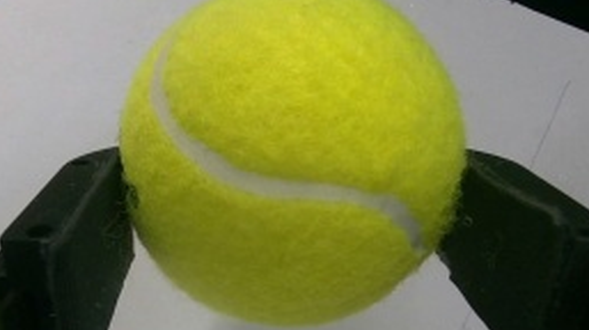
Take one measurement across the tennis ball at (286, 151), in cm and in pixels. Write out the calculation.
Physical size ≈ 5.3 cm
Endpoints: (122, 151), (464, 151)
Size in pixels = 464 − 122 = 342 px
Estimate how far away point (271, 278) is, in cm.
7.4
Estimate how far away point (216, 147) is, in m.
0.067
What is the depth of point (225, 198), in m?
0.068
